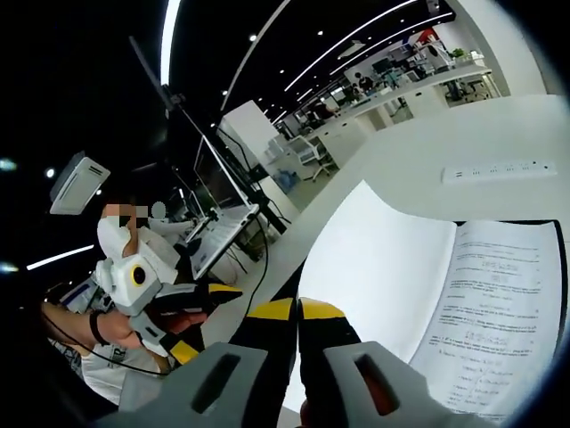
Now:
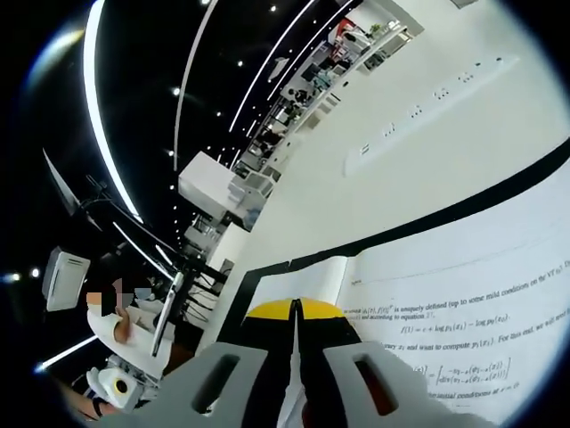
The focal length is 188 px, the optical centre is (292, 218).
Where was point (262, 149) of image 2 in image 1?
[309, 118]
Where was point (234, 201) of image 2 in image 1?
[269, 157]
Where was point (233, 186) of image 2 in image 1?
[274, 143]
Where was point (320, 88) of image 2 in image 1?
[385, 83]
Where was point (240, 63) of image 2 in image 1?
[320, 33]
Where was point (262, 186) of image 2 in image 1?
[303, 153]
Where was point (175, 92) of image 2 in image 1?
[251, 38]
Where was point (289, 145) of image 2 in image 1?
[344, 126]
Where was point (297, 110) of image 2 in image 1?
[356, 94]
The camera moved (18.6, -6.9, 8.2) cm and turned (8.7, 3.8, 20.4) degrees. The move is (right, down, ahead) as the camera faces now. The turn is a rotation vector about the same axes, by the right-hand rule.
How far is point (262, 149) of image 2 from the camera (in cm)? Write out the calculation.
In image 1: (309, 118)
Lens distortion: too large to triangulate
Depth by eye ≈ 487.6 cm
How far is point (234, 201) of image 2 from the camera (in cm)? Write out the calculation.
In image 1: (269, 157)
Lens distortion: small
Corrected for the turn = (269, 157) rotated by (-8.7, -3.8, -20.4) degrees = (243, 200)
Disparity in x = 243 - 234 = 9 px, too small to triangulate
Depth by eye ≈ 422.0 cm
